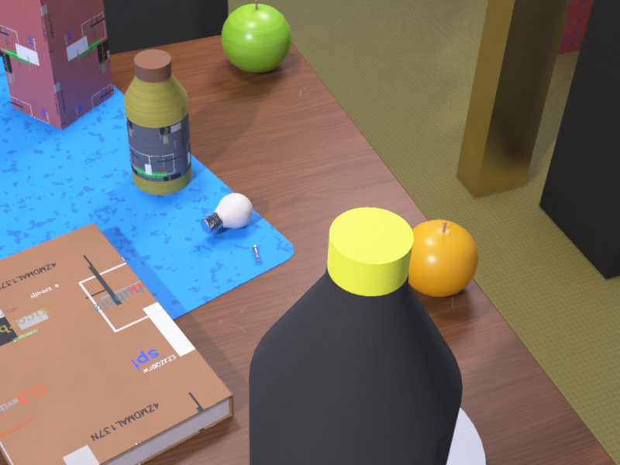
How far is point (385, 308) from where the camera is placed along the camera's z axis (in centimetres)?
34.1

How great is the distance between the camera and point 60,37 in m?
0.84

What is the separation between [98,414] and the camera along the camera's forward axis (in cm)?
62.3

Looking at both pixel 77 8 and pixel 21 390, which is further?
pixel 77 8

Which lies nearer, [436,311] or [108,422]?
[108,422]

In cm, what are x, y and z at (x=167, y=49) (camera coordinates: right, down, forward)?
(-15.3, -19.6, 100.8)

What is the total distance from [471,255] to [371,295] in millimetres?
398

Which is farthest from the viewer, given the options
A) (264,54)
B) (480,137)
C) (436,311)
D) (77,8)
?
(480,137)

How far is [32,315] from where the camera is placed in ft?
2.25

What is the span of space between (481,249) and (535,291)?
0.17 meters

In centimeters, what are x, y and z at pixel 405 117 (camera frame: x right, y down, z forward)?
(25.4, -30.6, 250.6)

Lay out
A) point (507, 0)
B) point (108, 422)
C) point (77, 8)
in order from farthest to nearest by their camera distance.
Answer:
point (507, 0) > point (77, 8) > point (108, 422)

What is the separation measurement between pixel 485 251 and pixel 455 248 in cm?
144.4

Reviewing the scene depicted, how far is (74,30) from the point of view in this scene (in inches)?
33.53

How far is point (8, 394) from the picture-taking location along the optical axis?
2.072 feet

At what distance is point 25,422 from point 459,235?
341 millimetres

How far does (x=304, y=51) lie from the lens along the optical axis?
273.3 centimetres

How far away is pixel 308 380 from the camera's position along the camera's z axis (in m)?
0.35

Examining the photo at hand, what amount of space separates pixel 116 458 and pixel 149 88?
30.7 cm

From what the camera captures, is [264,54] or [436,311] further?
[264,54]

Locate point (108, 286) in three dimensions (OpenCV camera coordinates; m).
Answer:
(-0.152, 0.041, 0.710)

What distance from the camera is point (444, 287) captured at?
0.72 meters

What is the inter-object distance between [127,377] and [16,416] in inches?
2.99
